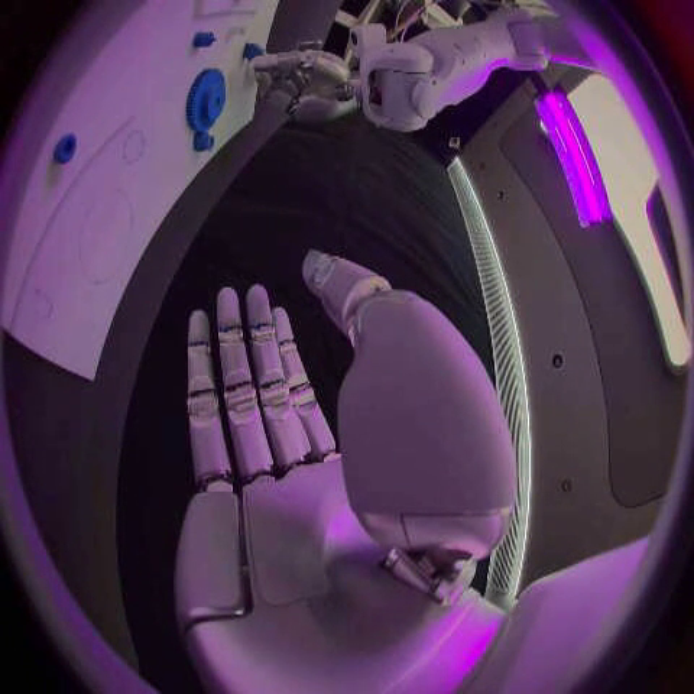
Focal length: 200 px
**Question:** the depth at the spot at (x=459, y=180)? Round it. Say it as you would aloud.
**Answer:** one hundred sixty-nine centimetres

**Question:** depth of the spot at (x=367, y=178)
Round it. Say it as you would aloud.
**Answer:** eighty-nine centimetres

**Question:** How much distance lies between the spot at (x=461, y=300) and the spot at (x=367, y=178), point to point? Round it. Say it as you would aloud.
**Answer:** seventy-six centimetres

**Question:** Along the viewing direction, how far away is the spot at (x=352, y=221)? Round it. Say it as you would aloud.
**Answer:** seventy-three centimetres

